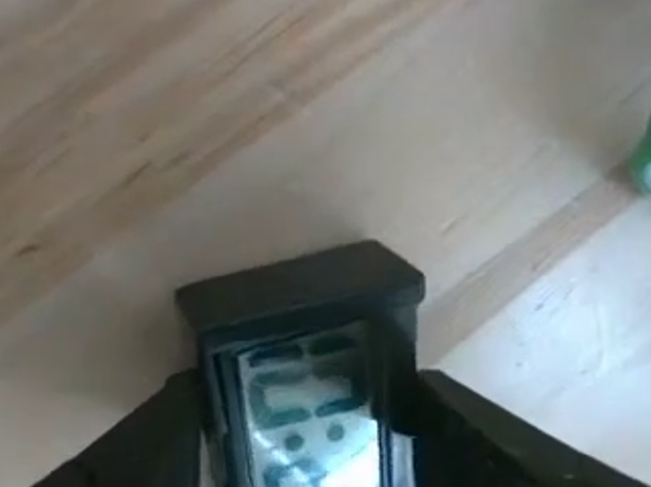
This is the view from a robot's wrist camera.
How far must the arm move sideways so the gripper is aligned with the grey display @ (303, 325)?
0.3 centimeters left
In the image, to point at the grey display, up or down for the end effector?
Up
